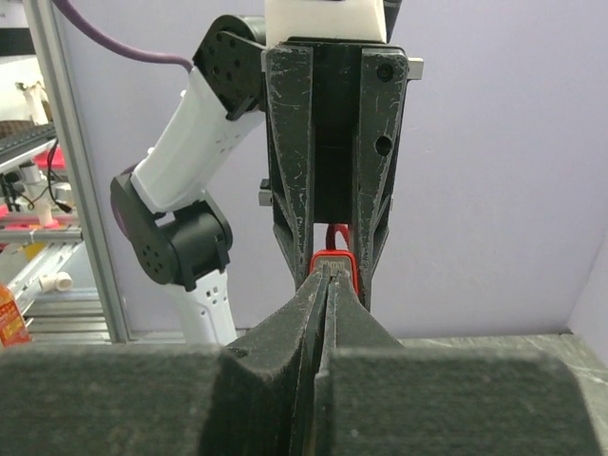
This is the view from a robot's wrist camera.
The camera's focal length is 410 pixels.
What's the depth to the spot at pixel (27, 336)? I'd say 0.855 metres.
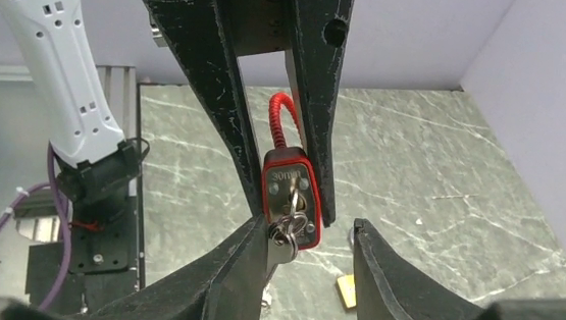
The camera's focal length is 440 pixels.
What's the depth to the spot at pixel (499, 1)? I'd say 0.853 metres.
